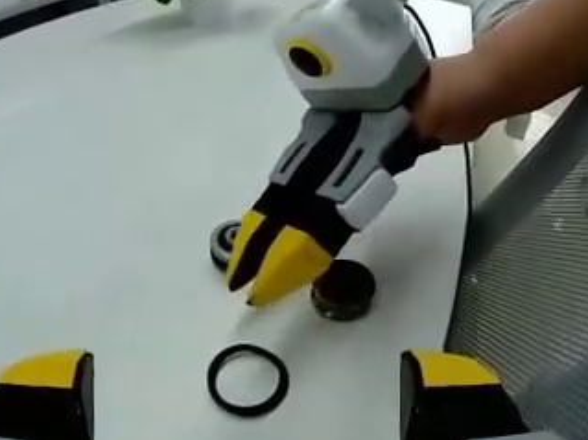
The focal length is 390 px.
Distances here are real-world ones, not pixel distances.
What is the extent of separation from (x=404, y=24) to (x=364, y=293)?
0.165m

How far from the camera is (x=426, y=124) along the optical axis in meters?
0.225

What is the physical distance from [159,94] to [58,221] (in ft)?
0.899

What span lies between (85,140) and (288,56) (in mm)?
302

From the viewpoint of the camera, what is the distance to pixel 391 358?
0.234m

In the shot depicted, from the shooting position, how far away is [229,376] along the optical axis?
0.217 meters

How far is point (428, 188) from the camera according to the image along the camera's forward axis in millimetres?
373

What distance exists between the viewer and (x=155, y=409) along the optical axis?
0.194 metres

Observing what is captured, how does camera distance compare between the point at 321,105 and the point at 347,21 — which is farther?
the point at 321,105

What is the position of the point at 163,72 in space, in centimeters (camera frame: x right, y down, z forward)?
(-20.8, -23.4, 56.8)

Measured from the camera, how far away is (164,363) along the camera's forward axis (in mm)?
218

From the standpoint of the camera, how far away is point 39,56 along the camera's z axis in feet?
2.145

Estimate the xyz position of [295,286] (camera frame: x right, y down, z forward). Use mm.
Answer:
(1, 36, 212)

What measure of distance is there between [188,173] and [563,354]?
0.344 meters

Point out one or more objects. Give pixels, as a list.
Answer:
- ring (246,378)

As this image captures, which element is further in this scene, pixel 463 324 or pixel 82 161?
pixel 82 161

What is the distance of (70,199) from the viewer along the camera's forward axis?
0.320m

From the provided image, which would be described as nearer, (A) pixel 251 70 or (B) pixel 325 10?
(B) pixel 325 10
